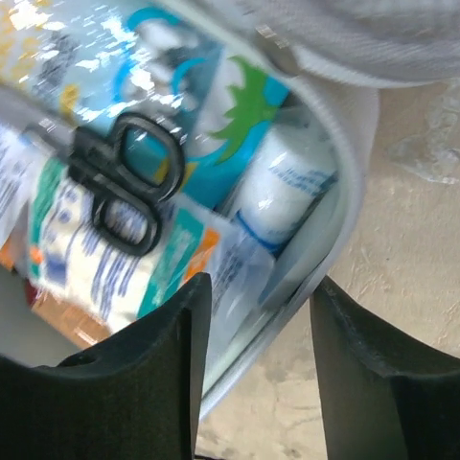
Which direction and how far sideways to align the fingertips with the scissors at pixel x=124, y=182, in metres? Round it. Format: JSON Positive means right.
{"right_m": -0.05}
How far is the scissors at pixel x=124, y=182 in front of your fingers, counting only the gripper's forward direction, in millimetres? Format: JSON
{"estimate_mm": 38}
